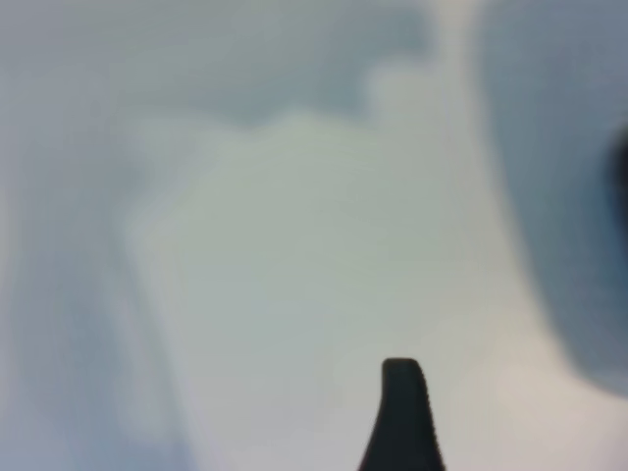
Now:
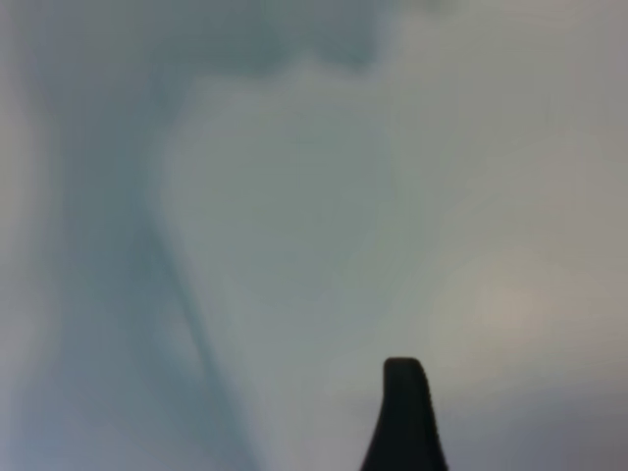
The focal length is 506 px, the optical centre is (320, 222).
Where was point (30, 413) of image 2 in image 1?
out of view
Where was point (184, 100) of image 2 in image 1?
out of view
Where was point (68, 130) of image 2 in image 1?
out of view
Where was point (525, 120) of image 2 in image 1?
[298, 413]
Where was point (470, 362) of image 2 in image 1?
out of view
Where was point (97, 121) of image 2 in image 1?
out of view
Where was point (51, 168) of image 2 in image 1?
out of view
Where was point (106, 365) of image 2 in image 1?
out of view
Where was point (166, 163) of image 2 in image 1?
out of view
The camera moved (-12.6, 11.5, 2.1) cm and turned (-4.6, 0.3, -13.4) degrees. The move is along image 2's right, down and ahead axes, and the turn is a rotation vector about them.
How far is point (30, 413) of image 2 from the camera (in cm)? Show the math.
Match in image 1: out of view, so can't triangulate
Depth by eye: about 28.7 cm
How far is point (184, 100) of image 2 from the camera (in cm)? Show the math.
Match in image 1: out of view, so can't triangulate
Depth by eye: about 23.4 cm
